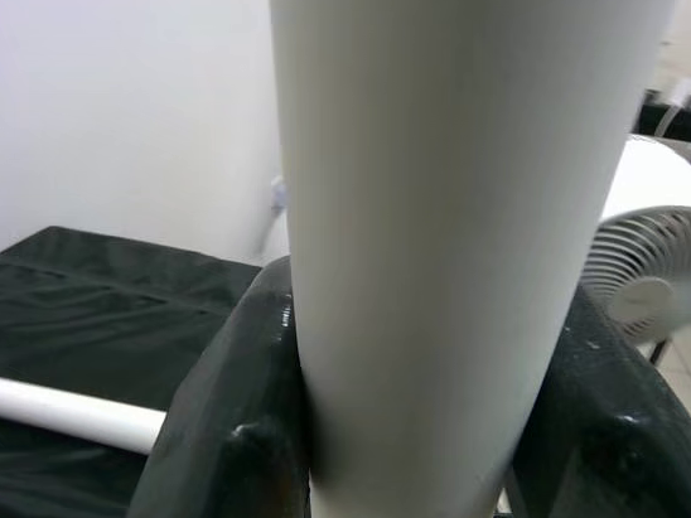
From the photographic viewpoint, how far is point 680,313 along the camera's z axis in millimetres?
610

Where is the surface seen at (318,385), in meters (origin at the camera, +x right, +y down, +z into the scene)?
(-0.003, 0.015, 0.062)

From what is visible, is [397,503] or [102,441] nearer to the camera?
[397,503]

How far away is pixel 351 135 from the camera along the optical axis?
0.05 metres

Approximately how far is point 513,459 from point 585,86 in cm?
4.8

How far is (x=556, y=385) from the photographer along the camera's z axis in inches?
2.38

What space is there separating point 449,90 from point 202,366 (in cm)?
4.4

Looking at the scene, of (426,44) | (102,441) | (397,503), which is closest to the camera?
(426,44)

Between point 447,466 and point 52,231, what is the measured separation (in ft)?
2.59

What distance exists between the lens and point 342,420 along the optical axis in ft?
0.20

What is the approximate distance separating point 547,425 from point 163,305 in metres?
0.59

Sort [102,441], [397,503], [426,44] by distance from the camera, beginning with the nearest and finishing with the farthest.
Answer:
[426,44] < [397,503] < [102,441]

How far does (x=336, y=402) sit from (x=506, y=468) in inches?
1.04

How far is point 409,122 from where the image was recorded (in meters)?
0.05

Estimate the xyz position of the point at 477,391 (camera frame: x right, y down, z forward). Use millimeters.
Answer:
(15, 15, 57)

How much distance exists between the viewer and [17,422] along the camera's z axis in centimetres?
43.8

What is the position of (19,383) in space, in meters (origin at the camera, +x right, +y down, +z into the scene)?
(-0.281, 0.108, 0.448)

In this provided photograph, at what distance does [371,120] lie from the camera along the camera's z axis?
0.171 feet

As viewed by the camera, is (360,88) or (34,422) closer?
(360,88)

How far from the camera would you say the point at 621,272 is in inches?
22.29

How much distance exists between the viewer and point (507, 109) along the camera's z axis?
4.9 centimetres

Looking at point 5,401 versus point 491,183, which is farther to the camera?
point 5,401

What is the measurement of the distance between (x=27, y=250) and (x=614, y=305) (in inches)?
29.32
